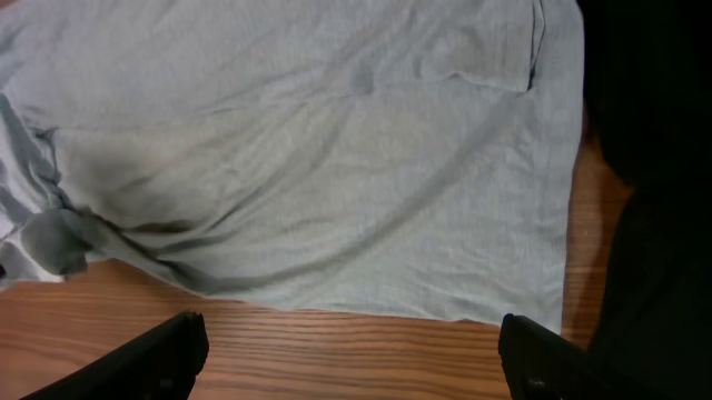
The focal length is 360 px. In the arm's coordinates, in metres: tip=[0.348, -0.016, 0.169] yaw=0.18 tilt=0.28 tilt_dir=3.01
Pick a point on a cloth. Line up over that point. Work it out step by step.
Cloth: at (305, 151)
Spot straight below the gripper: (421, 166)
Gap right in the picture ≈ -0.091 m
Gap up in the picture ≈ 0.004 m
Picture right, in the arm's axes = (cos(yaw), sin(yaw)) = (cos(0.18), sin(0.18)) = (0.984, 0.179)
Picture up, in the arm's axes = (-sin(yaw), cos(yaw)) = (-0.179, 0.984)
Move = gap right × picture right + gap up × picture up = -0.091 × (0.984, 0.179) + 0.004 × (-0.179, 0.984) = (-0.090, -0.012) m
New position = tip + move = (0.348, -0.016) + (-0.090, -0.012) = (0.258, -0.028) m
Distance to move = √((-0.090)² + (-0.012)²) = 0.091 m
Lined up already (within 0.02 m)? 0.091 ≥ 0.02, so no
